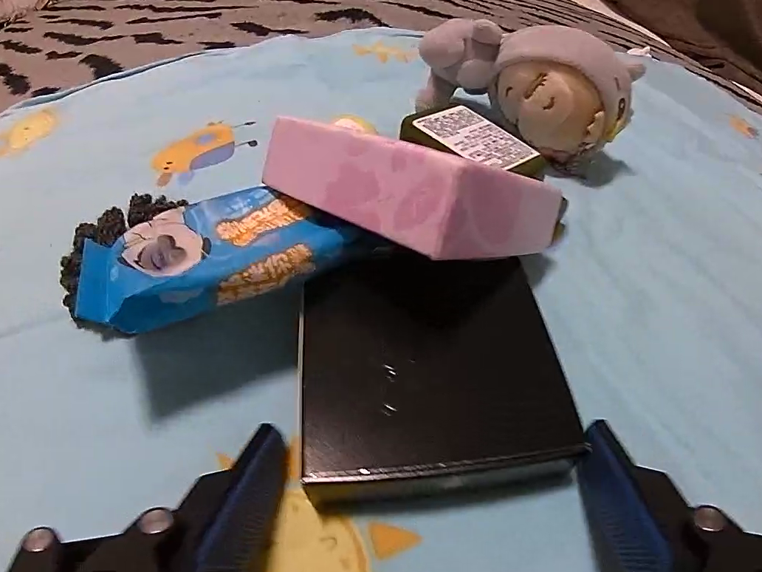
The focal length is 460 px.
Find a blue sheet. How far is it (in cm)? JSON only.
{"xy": [708, 284], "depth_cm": 18.1}
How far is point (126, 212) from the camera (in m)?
0.169
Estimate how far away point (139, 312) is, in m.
0.096
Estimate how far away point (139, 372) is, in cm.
12.1
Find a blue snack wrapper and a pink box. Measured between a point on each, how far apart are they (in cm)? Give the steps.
Blue snack wrapper: pixel (220, 251), depth ≈ 11.5 cm
Pink box: pixel (441, 205), depth ≈ 10.4 cm
Gap in the image plane ≈ 6.2 cm
Depth gap = 11.5 - 10.4 = 1.1 cm
Straight-line distance = sqrt(gap in the image plane^2 + depth gap^2) = sqrt(6.2^2 + 1.1^2) = 6.3 cm
